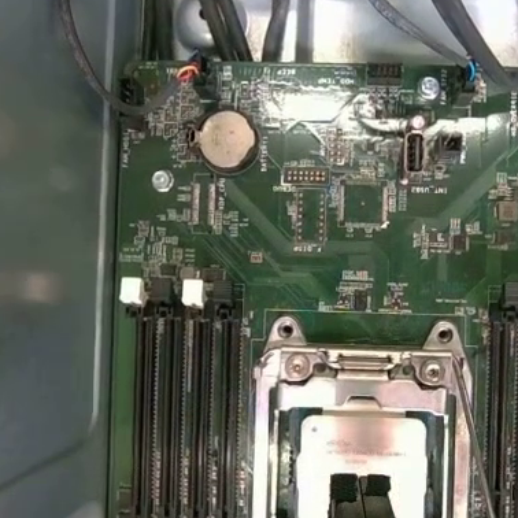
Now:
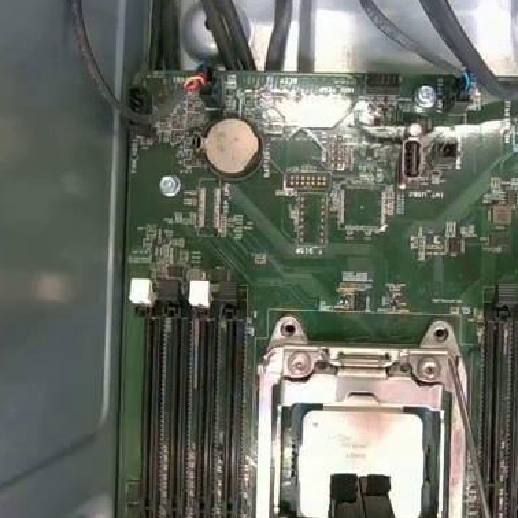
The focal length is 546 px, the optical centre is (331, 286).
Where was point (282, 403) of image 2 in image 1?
[280, 407]
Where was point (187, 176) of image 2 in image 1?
[180, 170]
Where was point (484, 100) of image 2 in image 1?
[490, 92]
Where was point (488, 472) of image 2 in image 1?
[494, 478]
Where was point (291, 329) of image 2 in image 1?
[288, 330]
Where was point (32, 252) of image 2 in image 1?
[14, 249]
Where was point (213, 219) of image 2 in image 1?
[207, 216]
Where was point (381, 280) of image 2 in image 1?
[383, 279]
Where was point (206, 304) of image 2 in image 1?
[200, 304]
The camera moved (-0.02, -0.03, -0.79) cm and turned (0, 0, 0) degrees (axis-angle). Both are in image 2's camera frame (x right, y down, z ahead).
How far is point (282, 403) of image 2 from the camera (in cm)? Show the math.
Match in image 1: (280, 407)
Lens distortion: small
Without the rotation = (280, 407) rotated by (0, 0, 0) degrees = (280, 407)
Shift in y = 407 − 403 = 4 px, too small to triangulate
Depth ≈ 19.5 cm
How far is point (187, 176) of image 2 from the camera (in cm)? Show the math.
Match in image 1: (180, 170)
Lens distortion: small
Without the rotation = (180, 170) rotated by (0, 0, 0) degrees = (180, 170)
Shift in x = 180 − 187 = -7 px, too small to triangulate
Depth ≈ 20.4 cm
